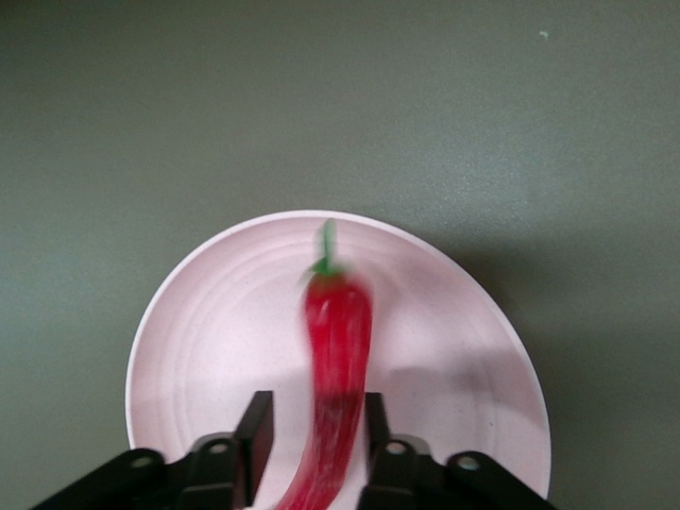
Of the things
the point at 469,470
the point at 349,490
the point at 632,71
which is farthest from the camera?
the point at 349,490

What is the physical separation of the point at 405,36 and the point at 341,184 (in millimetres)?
71

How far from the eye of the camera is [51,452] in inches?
9.88

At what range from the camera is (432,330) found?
0.592 feet

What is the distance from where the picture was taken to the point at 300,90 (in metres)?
0.20

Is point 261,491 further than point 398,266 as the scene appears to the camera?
Yes

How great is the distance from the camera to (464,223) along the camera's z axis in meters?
0.18

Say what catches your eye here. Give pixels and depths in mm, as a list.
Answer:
- pink plate [213, 330]: 205 mm

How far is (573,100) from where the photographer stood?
0.17 m

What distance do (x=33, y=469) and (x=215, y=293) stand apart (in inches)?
7.20

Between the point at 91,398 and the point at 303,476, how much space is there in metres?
0.14

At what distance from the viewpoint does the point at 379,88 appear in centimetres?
18.7

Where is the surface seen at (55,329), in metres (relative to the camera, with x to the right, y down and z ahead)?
(-0.172, 0.042, 0.244)

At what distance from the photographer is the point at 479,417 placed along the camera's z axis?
0.18 metres

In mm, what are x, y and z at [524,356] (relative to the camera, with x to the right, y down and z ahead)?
(70, 38, 159)

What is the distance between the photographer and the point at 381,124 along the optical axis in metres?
0.19

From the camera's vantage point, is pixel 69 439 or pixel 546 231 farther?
pixel 69 439

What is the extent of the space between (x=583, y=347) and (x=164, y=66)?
24.4 cm
